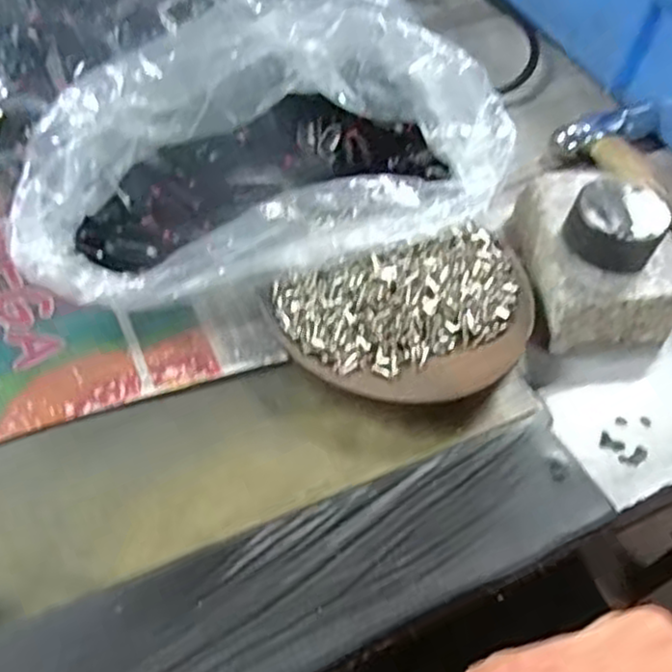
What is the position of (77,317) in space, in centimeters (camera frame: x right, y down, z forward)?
(-10.9, -0.8, 30.1)

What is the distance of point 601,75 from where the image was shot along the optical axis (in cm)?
44.4

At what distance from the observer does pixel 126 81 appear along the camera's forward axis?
0.984ft

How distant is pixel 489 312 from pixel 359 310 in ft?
0.186

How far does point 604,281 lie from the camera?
0.315 m

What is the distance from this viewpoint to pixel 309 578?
240mm

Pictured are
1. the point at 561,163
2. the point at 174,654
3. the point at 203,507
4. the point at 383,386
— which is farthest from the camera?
the point at 561,163

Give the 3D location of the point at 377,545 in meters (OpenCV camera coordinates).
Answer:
(0.014, 0.072, 0.252)

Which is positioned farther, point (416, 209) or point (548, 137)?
point (548, 137)

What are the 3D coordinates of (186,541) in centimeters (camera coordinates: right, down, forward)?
(-5.2, 7.1, 25.1)

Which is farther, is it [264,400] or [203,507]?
[264,400]

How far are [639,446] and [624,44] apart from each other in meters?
0.242

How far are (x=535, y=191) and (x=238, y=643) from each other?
9.42 inches

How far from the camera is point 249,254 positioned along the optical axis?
30.4cm

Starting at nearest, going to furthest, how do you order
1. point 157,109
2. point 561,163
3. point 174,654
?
1. point 174,654
2. point 157,109
3. point 561,163

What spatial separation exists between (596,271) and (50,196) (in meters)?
0.226

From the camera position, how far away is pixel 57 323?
11.74 inches

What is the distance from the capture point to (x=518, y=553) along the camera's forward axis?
25.9cm

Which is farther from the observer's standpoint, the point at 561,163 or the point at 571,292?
the point at 561,163

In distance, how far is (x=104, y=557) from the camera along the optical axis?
24.3 centimetres

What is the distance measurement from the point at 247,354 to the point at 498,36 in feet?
1.006

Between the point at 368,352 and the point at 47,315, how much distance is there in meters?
0.136

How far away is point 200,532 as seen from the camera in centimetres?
25.4
